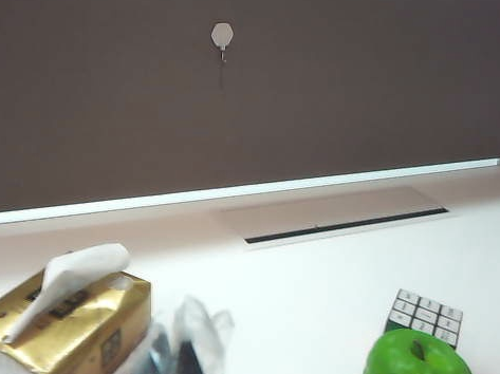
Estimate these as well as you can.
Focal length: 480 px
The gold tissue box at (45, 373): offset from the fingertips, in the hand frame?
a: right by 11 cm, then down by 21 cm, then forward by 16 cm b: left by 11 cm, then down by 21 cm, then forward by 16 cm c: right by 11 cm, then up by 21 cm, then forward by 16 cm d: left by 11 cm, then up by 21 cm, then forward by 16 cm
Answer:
b
